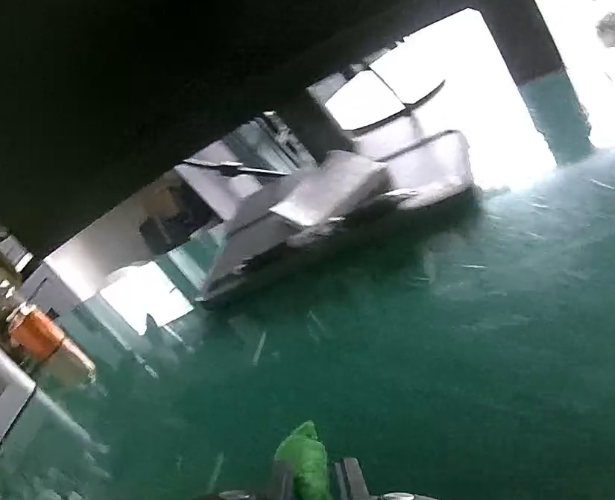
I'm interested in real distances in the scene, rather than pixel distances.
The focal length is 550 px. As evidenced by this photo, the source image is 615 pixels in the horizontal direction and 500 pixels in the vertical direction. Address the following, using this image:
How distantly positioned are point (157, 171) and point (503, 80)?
1.307 ft

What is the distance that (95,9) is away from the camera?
324mm

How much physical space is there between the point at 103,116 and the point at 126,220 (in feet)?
5.066

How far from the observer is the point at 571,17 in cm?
60.5

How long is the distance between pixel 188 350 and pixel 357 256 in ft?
0.447

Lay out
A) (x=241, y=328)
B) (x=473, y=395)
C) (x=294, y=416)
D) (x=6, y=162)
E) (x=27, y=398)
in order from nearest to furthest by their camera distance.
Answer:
(x=473, y=395) → (x=294, y=416) → (x=241, y=328) → (x=6, y=162) → (x=27, y=398)

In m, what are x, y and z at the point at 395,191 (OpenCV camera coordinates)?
(0.058, -0.040, 0.363)

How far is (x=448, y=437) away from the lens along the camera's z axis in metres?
0.195

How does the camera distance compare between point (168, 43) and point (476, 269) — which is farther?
point (168, 43)

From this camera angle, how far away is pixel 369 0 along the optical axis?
0.306 meters

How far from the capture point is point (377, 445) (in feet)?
0.694

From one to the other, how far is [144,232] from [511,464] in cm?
187.4

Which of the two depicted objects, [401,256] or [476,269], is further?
[401,256]

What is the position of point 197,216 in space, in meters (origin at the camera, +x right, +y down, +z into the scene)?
(-0.367, -0.118, 1.849)

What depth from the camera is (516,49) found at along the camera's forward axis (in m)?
0.533

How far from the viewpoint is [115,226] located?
177.4 cm

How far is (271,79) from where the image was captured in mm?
348
